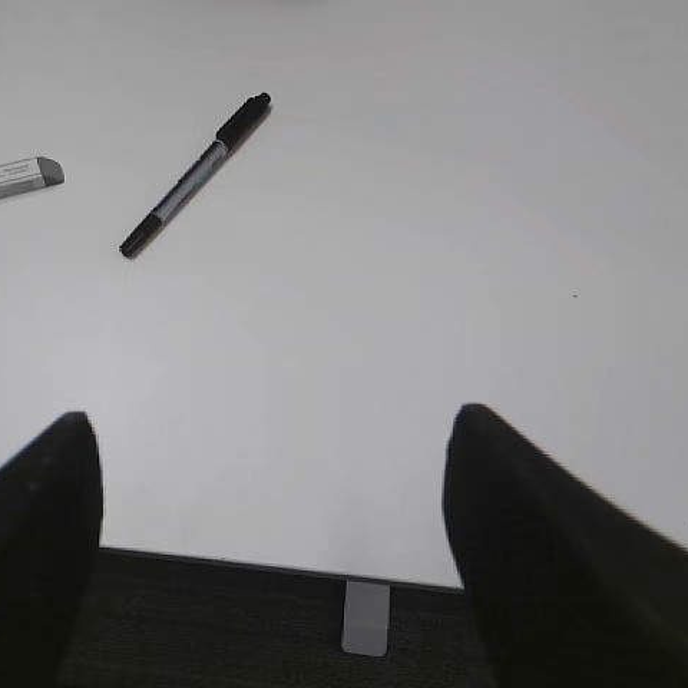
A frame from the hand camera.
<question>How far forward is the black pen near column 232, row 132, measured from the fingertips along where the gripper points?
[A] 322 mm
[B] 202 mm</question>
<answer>[A]</answer>
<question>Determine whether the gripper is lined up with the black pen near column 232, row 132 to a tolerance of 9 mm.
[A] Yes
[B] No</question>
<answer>[B]</answer>
